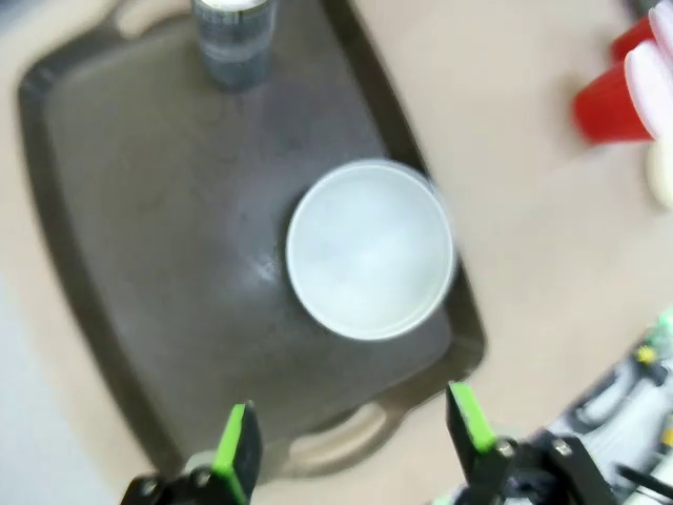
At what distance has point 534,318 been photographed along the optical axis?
13.45 inches

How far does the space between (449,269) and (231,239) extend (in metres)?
0.161

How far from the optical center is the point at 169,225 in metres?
0.260

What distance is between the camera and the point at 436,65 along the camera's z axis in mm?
302

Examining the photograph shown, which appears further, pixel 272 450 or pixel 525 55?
pixel 525 55

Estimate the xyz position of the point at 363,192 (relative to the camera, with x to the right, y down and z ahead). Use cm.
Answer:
(1.9, -4.7, 26.7)

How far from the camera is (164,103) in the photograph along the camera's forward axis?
252 millimetres

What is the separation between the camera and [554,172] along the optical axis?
1.110 ft

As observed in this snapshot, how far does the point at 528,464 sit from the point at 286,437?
24.4 cm

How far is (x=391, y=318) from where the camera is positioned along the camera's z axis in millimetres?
265

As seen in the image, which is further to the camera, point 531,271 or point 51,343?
point 531,271

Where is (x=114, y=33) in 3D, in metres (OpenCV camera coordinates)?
(-0.178, -0.180, 0.231)

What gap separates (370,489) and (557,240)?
11.99 inches

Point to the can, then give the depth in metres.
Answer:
(230, 36), 0.178 metres

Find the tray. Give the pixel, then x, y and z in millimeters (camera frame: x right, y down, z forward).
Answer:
(138, 211), at (-145, -34, 253)

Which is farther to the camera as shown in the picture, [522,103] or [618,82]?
[522,103]

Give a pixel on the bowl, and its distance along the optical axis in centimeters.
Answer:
(368, 248), 28.1 centimeters

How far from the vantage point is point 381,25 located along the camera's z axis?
0.289m

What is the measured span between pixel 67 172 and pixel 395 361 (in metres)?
0.306

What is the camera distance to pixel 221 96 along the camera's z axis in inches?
10.29
